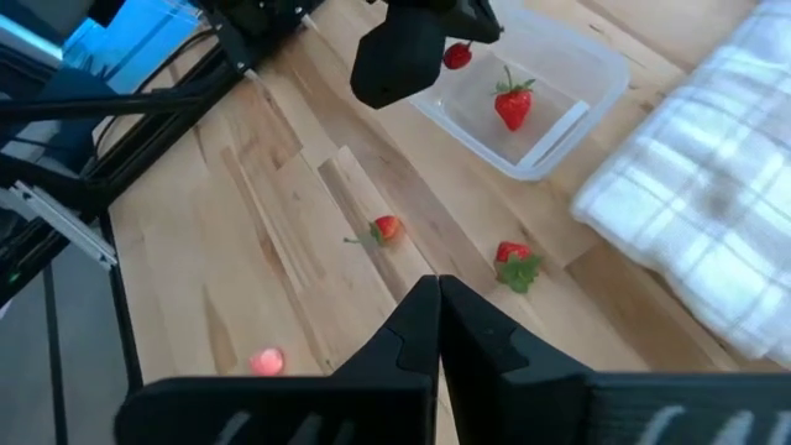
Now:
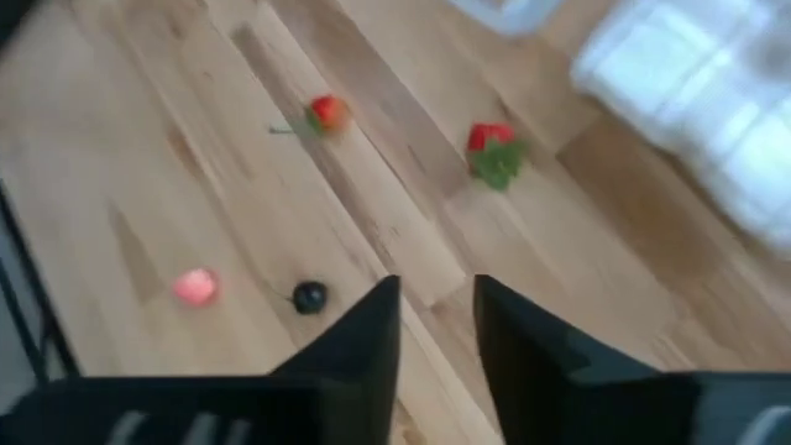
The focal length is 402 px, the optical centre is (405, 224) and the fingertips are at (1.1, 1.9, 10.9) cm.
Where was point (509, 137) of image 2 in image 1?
[528, 254]
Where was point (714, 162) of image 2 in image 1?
[680, 278]
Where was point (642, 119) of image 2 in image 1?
[624, 244]
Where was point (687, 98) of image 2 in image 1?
[655, 231]
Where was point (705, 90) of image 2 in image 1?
[667, 226]
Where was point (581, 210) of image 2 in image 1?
[586, 312]
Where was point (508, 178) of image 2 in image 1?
[528, 284]
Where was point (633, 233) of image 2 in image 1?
[629, 331]
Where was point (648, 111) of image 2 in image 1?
[628, 239]
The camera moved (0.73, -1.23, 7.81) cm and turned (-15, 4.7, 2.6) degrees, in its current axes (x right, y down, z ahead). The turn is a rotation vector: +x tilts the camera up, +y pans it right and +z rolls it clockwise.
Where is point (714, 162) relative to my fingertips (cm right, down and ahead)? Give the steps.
Match in image 1: (680, 278)
Lens distortion: small
Without the rotation = (680, 278) rotated by (15, -4.7, -2.6) degrees = (634, 161)
Disparity in x = 634 - 714 = -80 px
Pixels from centre = 634 - 405 = 229 px
Depth = (focal length * move right - pixels from centre * move ahead) / disparity = (402 * 0.73 - 229 * 7.81) / (-80) = (293.46 - 1788.49) / (-80) = -1495.03 / (-80) = 18.7 cm
Right of the camera ~ 14.6 cm
Down from the camera ~ -2.9 cm
Offset = (right, down, depth) - fingertips = (14.6, -2.9, 18.7) - (1.1, 1.9, 10.9) = (13.5, -4.8, 7.8) cm
Between the fingers? no
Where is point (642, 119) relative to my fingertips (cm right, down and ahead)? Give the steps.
Match in image 1: (624, 244)
Lens distortion: small
Without the rotation = (624, 244) rotated by (15, -4.7, -2.6) degrees = (586, 130)
Disparity in x = 586 - 642 = -56 px
Pixels from centre = 586 - 405 = 181 px
Depth = (focal length * move right - pixels from centre * move ahead) / disparity = (402 * 0.73 - 181 * 7.81) / (-56) = (293.46 - 1413.61) / (-56) = -1120.15 / (-56) = 20.0 cm
Right of the camera = (x - centre x) * depth / focal length = (642 - 405) * 20.0 / 402 = 11.8 cm
Down from the camera = (y - centre y) * depth / focal length = (119 - 224) * 20.0 / 402 = -5.2 cm
Offset = (right, down, depth) - fingertips = (11.8, -5.2, 20.0) - (1.1, 1.9, 10.9) = (10.7, -7.1, 9.1) cm
Between the fingers? no
